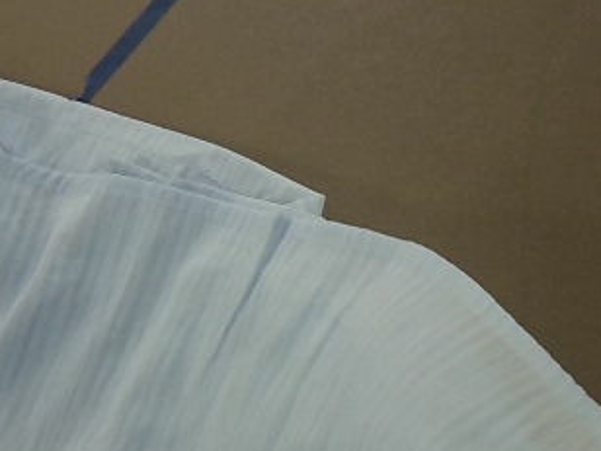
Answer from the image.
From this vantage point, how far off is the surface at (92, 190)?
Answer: 39.1 centimetres
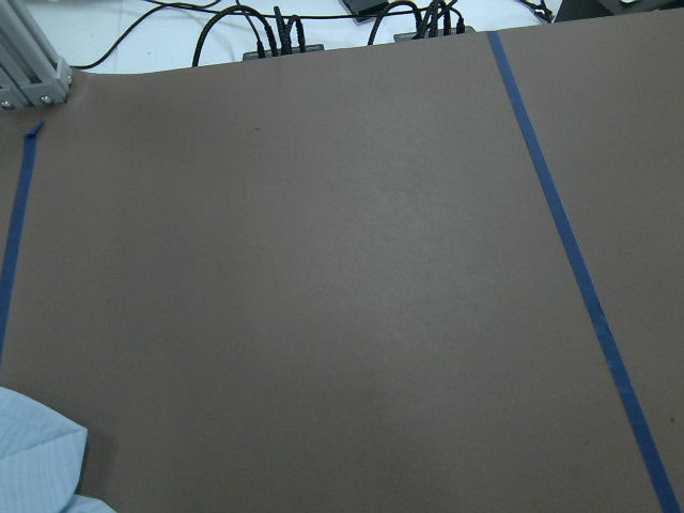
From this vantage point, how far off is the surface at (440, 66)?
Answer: 43.0 centimetres
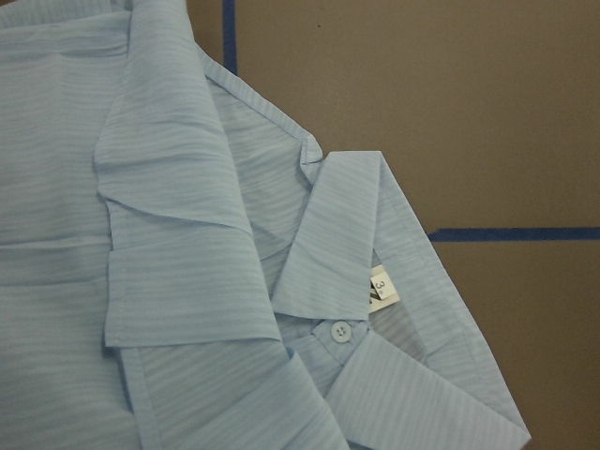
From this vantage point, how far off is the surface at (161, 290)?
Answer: 24.7 centimetres
